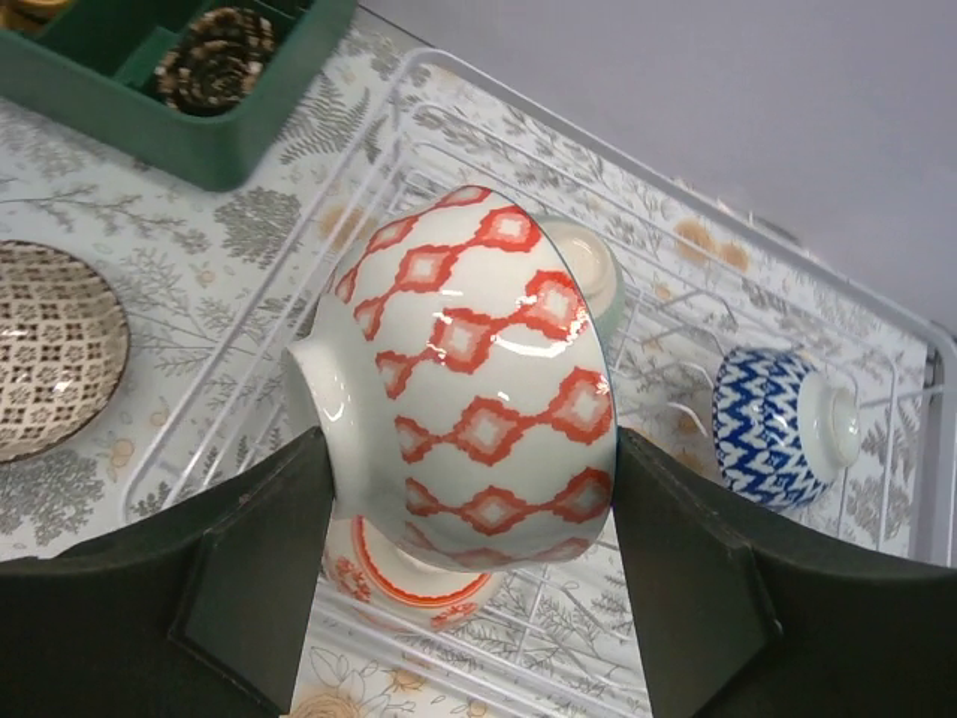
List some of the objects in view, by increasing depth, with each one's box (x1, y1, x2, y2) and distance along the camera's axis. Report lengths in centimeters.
- orange and white bowl: [323, 518, 504, 633]; 29.5 cm
- green plastic box: [0, 0, 357, 190]; 31.3 cm
- brown patterned bowl: [0, 241, 130, 464]; 33.3 cm
- blue and white bowl: [712, 347, 860, 510]; 33.9 cm
- brown pine cone: [156, 7, 275, 117]; 36.8 cm
- white wire dish rack: [120, 49, 957, 717]; 49.3 cm

